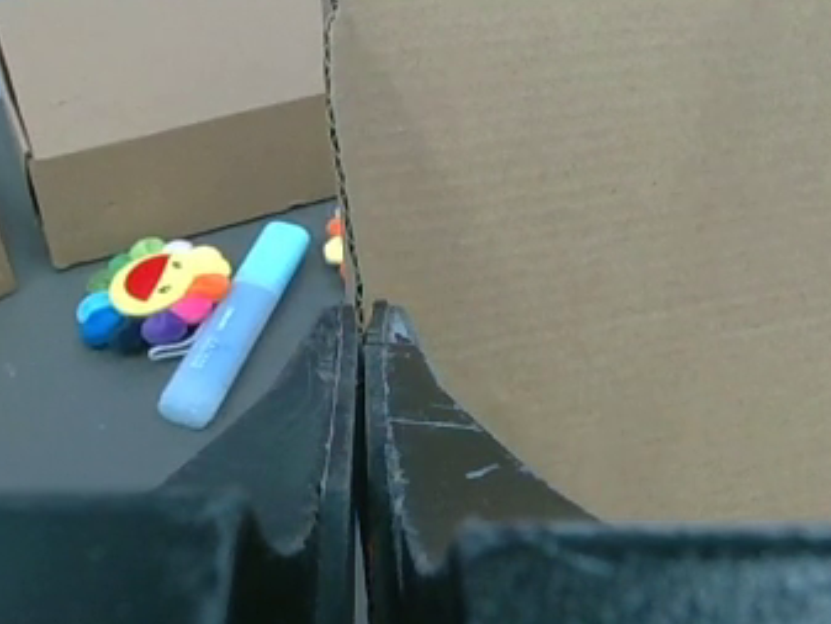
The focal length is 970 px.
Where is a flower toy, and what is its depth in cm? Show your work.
Location: (156, 289)
Opposite edges: (101, 347), (204, 244)
Apparent size = √((204 - 101)² + (347 - 244)²) = 146 px
True size ≈ 6.7 cm
Depth = focal length · true size / apparent size = 970 · 6.7 / 146 = 44.5 cm
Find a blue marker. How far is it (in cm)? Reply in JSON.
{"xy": [193, 395], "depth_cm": 38.6}
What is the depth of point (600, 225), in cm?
20.1
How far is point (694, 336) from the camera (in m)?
0.21
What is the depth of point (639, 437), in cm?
21.2
